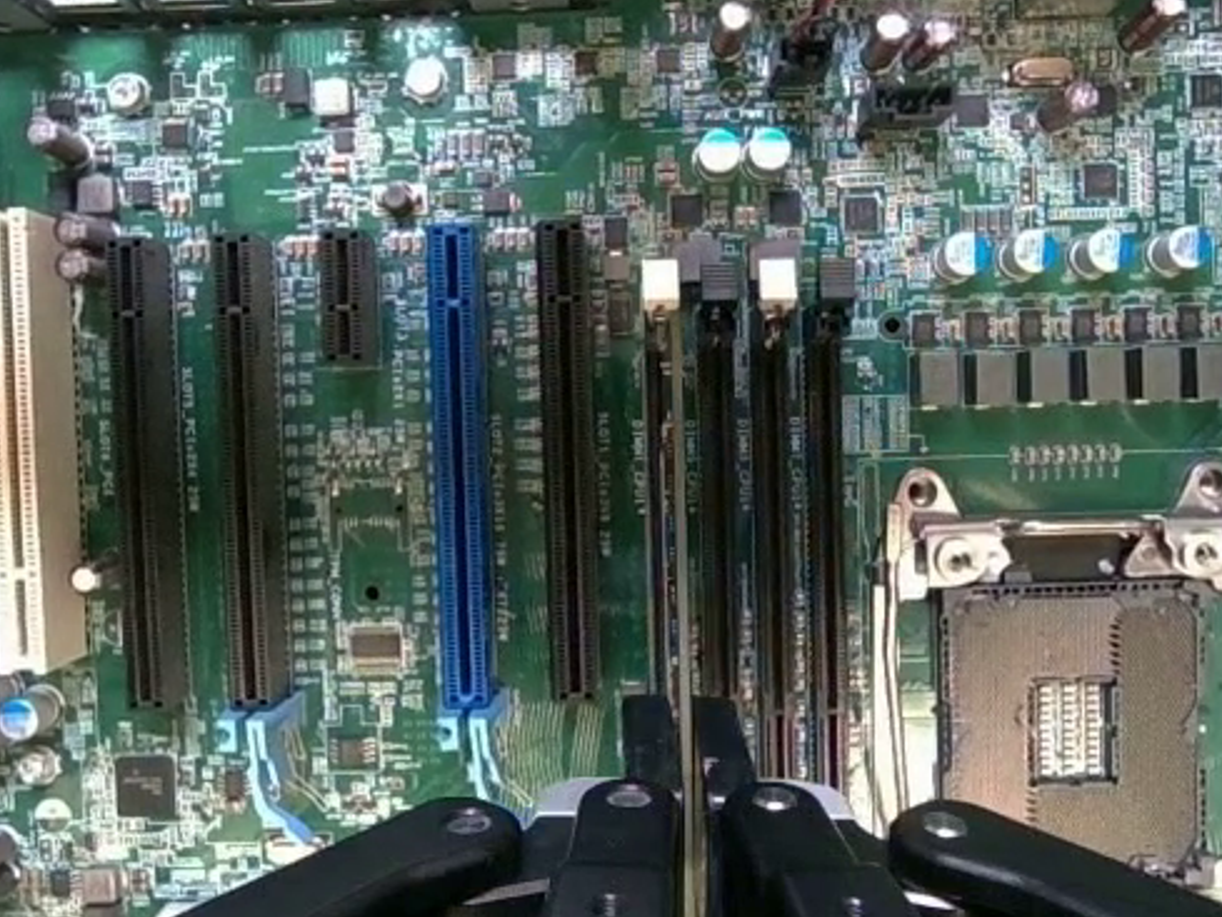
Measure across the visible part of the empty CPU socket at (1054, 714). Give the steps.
Real size ≈ 4.9 cm
Endpoints: (943, 705), (1195, 726)
Size in pixels = √((1195 - 943)² + (726 - 705)²) = 253 px
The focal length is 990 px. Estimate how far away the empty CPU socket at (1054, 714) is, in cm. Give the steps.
Distance from the camera = focal length × real size / size in pixels = 990 × 4.9 / 253 = 19.2 cm
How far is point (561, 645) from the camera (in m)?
0.188
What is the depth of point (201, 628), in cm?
19.3
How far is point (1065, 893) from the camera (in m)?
0.091
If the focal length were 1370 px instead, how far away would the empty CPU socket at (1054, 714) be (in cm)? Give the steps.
Distance from the camera = focal length × real size / size in pixels = 1370 × 4.9 / 253 = 26.5 cm
